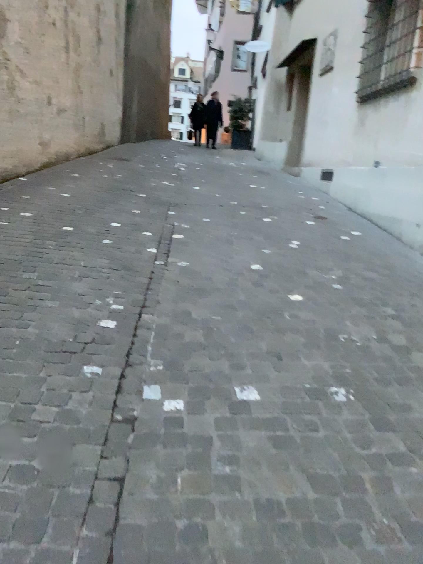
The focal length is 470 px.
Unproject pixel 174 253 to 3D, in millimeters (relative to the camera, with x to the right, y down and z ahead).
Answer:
(-317, -194, 4035)

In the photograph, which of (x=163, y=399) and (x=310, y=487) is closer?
(x=310, y=487)

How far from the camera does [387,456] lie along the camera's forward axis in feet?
5.89

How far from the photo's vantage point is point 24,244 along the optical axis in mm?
3824

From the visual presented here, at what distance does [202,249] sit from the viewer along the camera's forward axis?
4.21 meters

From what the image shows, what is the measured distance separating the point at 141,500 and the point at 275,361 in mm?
1095

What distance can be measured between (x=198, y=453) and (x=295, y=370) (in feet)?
2.60

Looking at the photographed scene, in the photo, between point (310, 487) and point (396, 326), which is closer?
point (310, 487)

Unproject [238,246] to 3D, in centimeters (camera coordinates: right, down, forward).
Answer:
(25, -27, 434)

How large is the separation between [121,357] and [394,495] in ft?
4.53

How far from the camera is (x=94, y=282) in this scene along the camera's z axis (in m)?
3.26

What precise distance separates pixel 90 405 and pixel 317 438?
949mm

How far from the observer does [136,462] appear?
1685 millimetres

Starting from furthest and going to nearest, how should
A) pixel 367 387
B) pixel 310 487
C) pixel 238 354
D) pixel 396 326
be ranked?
pixel 396 326 > pixel 238 354 > pixel 367 387 > pixel 310 487

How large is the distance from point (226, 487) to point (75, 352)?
3.65 feet

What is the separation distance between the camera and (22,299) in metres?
2.85

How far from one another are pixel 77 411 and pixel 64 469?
1.07 ft

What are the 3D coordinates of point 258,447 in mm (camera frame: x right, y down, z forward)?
(181, 660, 1795)

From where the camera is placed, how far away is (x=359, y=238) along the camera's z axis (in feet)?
16.2

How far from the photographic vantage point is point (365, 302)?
3.26 metres

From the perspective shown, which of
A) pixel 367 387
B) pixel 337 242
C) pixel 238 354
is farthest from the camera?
pixel 337 242

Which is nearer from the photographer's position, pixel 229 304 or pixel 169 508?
pixel 169 508

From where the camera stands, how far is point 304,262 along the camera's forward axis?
13.2ft
